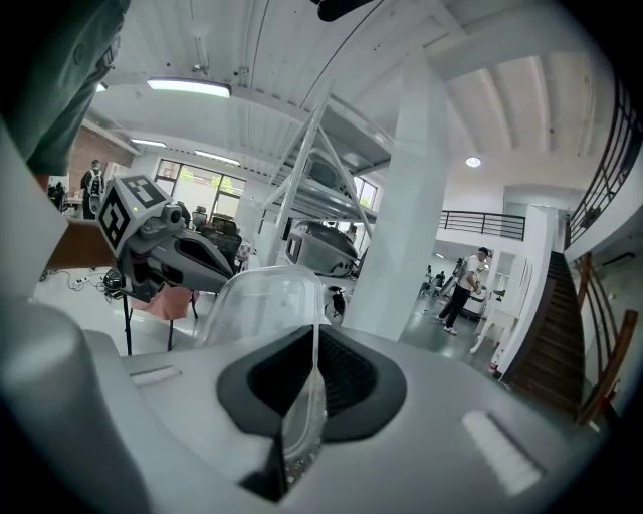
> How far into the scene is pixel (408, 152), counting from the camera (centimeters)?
61.2 centimeters
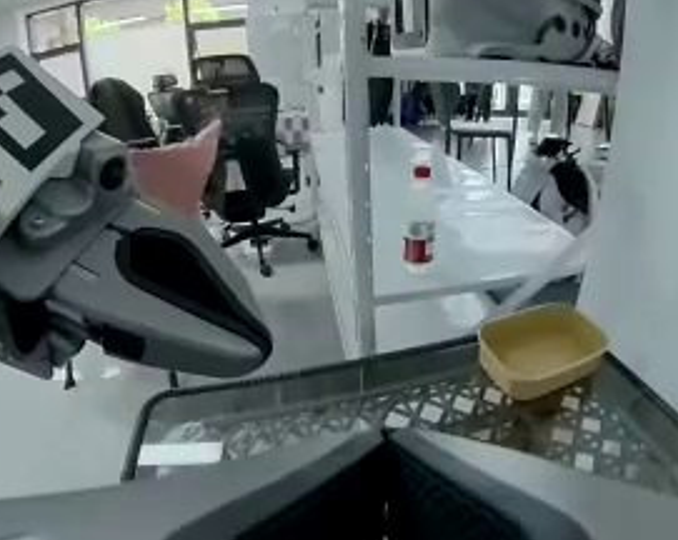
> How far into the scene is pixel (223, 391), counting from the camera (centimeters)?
49.5 centimeters
